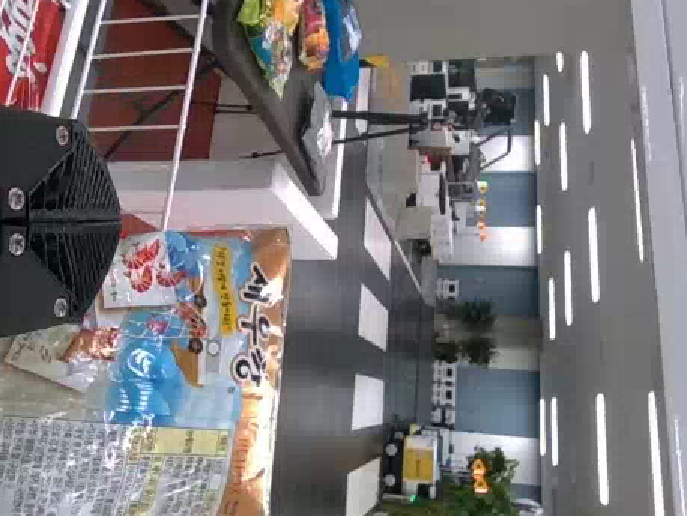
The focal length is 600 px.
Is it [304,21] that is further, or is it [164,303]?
[304,21]

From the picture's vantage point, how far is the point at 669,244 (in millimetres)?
266

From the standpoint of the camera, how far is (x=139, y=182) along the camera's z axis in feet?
5.94

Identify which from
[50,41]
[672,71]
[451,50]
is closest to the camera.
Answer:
[672,71]

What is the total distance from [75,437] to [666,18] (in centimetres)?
32.9

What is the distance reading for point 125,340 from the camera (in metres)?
0.23

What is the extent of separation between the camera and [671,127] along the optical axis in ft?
0.92

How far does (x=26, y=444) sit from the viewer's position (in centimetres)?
21.9

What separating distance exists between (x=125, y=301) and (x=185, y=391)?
0.04m

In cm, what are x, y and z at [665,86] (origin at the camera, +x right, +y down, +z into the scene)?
(15.4, -8.3, 28.4)

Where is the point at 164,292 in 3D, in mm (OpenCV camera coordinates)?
(-74, 14, 242)

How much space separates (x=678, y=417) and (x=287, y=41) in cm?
114.3

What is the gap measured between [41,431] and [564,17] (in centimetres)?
229.5

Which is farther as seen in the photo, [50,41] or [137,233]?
[50,41]

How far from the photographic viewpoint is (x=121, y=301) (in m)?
0.23

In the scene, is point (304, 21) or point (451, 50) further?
point (451, 50)

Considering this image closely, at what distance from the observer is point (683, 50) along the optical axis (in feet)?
0.94

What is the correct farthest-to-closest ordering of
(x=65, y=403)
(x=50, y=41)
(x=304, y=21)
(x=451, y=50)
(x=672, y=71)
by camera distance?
(x=451, y=50), (x=304, y=21), (x=50, y=41), (x=672, y=71), (x=65, y=403)

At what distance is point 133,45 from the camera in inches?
82.61

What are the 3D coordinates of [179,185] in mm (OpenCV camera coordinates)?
(-508, -224, 1803)

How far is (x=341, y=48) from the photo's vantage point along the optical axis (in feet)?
5.33

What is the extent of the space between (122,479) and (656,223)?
25.0 centimetres

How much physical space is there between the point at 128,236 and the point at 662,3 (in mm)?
283
